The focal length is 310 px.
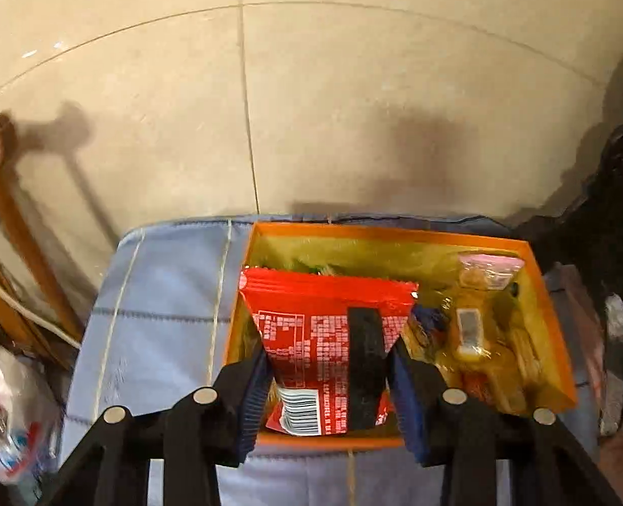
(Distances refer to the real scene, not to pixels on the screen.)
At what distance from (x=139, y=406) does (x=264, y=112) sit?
0.415 meters

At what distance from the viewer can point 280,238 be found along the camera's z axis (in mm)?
380

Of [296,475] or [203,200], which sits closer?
[296,475]

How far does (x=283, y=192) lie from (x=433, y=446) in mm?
439

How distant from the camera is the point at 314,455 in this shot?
11.97 inches

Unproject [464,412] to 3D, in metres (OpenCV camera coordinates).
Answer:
(0.040, 0.042, 0.066)

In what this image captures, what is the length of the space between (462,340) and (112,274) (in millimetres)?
546

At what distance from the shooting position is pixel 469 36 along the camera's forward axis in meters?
0.269

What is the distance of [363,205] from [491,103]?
0.256 meters

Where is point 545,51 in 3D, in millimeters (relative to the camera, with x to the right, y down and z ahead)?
(300, -271, 256)

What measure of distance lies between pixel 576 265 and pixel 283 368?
0.586m

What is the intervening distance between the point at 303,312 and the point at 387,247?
304mm

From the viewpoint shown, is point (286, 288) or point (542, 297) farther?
point (542, 297)

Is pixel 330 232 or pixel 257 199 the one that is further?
pixel 257 199

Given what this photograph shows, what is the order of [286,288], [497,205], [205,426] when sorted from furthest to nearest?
1. [497,205]
2. [286,288]
3. [205,426]

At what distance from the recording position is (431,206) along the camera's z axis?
1.584ft

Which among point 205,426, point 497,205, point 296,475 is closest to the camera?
point 205,426

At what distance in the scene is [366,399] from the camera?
0.358 feet

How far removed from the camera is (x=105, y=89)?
319 mm

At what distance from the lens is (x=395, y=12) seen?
0.261 meters

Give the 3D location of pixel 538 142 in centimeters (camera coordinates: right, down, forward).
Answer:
(35.0, -17.6, 36.7)

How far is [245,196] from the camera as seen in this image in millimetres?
479

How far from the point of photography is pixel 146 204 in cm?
48.6
